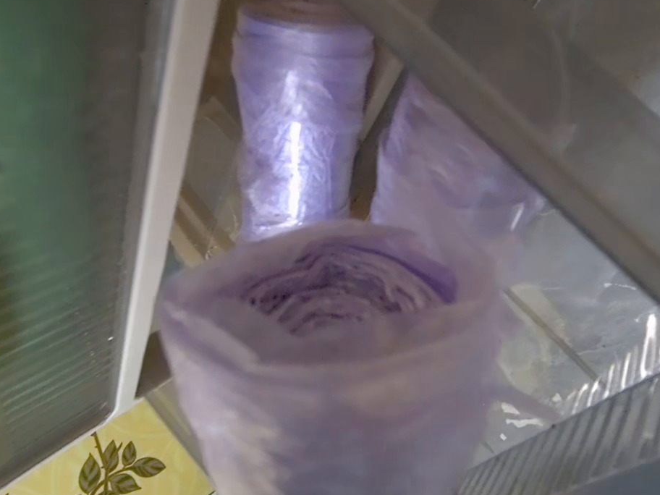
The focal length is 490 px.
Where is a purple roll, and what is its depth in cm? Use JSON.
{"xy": [305, 52], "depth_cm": 11.8}
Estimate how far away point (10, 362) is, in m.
0.122
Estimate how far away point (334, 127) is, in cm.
12.7
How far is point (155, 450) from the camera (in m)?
0.687
